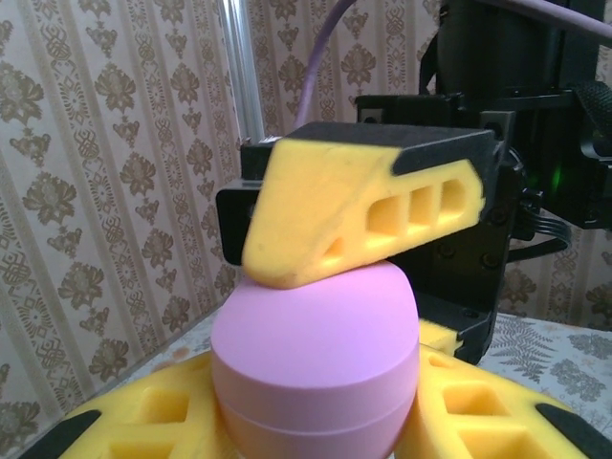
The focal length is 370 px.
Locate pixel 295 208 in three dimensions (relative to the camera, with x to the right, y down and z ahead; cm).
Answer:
(-0.3, -0.5, 8.1)

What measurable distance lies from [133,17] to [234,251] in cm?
58.7

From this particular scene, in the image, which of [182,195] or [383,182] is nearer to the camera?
[383,182]

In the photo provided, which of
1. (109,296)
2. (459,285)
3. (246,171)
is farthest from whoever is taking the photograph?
(109,296)

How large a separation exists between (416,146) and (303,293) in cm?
3.9

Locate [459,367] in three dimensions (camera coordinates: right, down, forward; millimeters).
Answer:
(31, 28, 76)

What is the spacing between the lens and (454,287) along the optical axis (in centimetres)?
13.7

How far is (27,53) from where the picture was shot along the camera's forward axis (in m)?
0.47

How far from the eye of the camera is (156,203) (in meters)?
0.66

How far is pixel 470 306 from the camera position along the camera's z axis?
13.4 centimetres

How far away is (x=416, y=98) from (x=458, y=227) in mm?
56

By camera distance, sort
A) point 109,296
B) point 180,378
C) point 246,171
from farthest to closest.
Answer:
point 109,296, point 246,171, point 180,378

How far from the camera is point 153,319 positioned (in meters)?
0.67

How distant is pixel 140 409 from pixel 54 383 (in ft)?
1.98

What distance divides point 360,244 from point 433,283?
0.243 ft

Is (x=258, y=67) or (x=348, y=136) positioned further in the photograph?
(x=258, y=67)

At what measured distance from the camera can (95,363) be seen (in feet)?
1.91

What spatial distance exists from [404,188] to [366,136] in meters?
0.02

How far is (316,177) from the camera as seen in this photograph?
0.08 m

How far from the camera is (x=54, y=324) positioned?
525 mm

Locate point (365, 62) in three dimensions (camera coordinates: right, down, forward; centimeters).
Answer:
(10.2, -30.3, 67.1)

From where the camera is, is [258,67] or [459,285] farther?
[258,67]

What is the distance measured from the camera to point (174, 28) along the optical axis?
0.66 m
